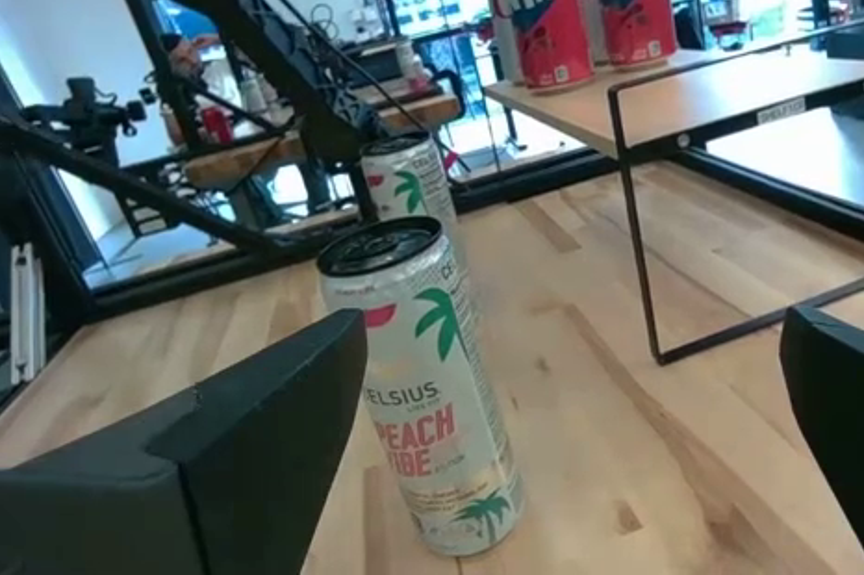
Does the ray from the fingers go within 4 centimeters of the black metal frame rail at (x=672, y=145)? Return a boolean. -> false
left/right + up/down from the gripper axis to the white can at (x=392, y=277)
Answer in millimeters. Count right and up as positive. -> [-59, -35]
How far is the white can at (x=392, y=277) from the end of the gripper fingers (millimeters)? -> 123
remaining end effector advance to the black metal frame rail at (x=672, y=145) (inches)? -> 9.2
